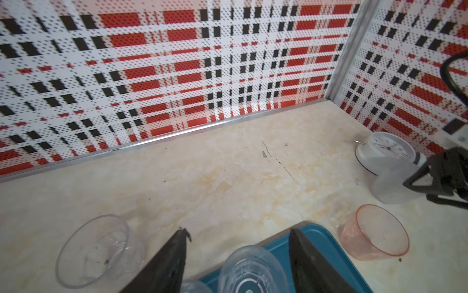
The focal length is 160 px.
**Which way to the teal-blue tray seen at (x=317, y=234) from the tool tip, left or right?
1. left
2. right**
2

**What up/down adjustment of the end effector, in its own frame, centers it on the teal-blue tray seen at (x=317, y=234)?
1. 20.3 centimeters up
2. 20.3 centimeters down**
2

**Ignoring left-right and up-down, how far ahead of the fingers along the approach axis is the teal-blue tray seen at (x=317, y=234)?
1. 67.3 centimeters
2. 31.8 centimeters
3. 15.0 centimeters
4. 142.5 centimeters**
3

